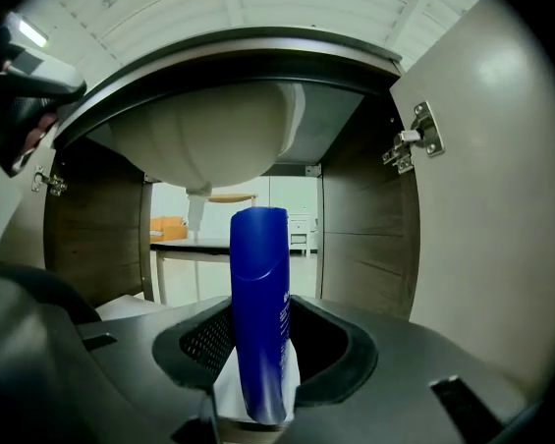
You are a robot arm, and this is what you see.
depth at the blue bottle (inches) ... 2.9
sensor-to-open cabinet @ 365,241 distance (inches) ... 10.2
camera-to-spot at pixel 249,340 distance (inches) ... 2.8
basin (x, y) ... 207,133
